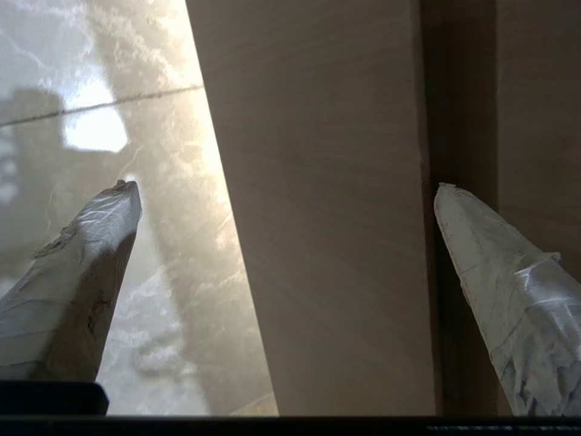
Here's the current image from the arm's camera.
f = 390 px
<question>What's the distance to the surface at <97, 39> from the camera position?</question>
<answer>It's roughly 483 mm from the lens.</answer>
<question>If I'm looking through this camera, how far away is the surface at <260, 91>?</question>
<answer>I'd estimate 244 mm.</answer>
<question>How far off is the surface at <88, 173> from whoever took this picture?</question>
<answer>That's 509 mm.</answer>
<question>Determine whether the surface at <214, 220> or the surface at <3, 278> is closer to the camera.</question>
<answer>That's the surface at <3, 278>.</answer>
<question>How far from the surface at <214, 220> is the surface at <260, 91>?</question>
<answer>The distance is about 394 mm.</answer>
